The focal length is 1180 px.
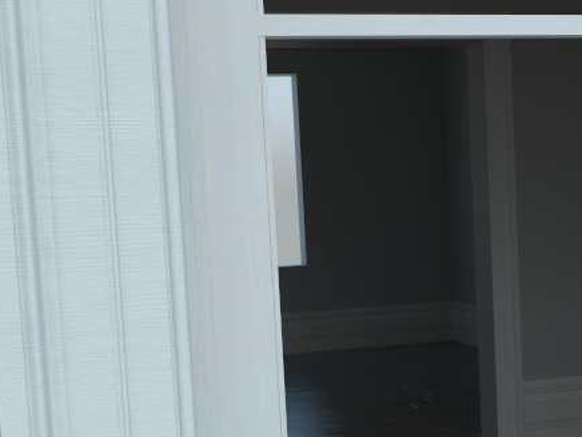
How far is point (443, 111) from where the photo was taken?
10.8 meters

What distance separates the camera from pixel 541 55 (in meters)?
5.95

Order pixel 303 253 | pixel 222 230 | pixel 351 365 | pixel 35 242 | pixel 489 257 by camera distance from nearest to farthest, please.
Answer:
pixel 35 242
pixel 222 230
pixel 489 257
pixel 351 365
pixel 303 253

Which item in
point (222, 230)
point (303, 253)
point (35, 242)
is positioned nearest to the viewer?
point (35, 242)

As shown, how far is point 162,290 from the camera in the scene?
83cm

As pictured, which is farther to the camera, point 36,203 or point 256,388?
point 256,388

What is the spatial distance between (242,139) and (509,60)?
5.04m

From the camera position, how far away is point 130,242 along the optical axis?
32.7 inches

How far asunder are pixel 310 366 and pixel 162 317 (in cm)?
874

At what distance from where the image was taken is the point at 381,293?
10.6m

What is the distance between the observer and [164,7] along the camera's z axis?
837 millimetres

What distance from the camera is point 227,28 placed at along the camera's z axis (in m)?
1.00

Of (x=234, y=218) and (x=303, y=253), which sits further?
(x=303, y=253)

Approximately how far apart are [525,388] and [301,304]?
15.4 feet

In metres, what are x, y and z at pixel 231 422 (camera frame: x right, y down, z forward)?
(-0.05, 0.17, 1.00)

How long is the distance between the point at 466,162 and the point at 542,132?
14.3ft

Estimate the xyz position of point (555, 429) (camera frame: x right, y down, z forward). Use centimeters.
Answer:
(136, 108, 593)

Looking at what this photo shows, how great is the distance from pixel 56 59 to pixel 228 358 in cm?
30

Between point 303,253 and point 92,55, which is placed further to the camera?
point 303,253

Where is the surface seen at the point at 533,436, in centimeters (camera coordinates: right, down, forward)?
(123, 111, 590)

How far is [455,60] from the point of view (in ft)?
34.3

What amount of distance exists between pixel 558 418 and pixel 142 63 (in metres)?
5.42

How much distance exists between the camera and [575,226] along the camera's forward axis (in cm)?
600
